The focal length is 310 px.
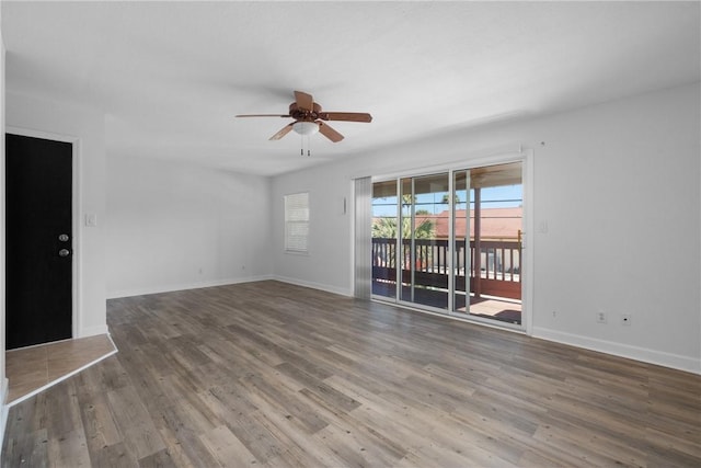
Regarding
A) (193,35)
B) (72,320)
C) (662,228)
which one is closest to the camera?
(193,35)

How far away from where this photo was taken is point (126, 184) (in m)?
5.47

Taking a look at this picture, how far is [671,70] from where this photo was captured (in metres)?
2.46

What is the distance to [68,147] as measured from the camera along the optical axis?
3.29m

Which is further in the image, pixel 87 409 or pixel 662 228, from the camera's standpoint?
pixel 662 228

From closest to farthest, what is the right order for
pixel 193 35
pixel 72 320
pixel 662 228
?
pixel 193 35, pixel 662 228, pixel 72 320

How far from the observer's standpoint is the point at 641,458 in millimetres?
1621

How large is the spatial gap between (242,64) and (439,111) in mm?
2053

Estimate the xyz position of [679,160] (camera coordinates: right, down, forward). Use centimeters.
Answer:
(289, -65, 270)

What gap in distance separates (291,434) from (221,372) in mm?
1091

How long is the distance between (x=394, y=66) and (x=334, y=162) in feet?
11.3

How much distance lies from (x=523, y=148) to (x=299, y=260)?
4.69 m

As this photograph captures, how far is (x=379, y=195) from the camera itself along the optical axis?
17.1 feet

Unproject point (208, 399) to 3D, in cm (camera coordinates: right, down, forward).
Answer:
(-100, 117, 217)

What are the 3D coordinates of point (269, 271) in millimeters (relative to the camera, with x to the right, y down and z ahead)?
(-1975, 914, 7539)

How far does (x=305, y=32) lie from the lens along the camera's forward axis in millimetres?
2027

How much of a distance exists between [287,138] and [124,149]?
9.31 feet

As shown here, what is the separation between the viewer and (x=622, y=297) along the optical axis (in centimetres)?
298

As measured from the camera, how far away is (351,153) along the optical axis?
208 inches

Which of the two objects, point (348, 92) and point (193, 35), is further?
point (348, 92)

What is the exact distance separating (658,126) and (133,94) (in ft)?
16.1

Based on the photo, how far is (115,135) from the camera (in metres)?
4.24

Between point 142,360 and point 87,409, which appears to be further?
point 142,360
